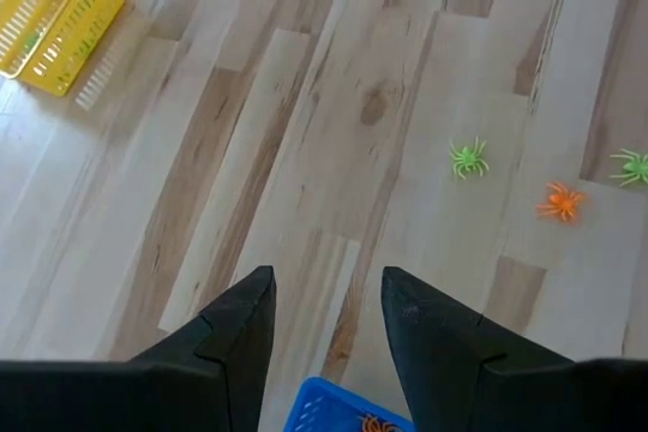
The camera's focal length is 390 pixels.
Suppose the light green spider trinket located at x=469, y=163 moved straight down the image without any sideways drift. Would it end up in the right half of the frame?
yes
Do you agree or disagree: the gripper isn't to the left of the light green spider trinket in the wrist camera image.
disagree
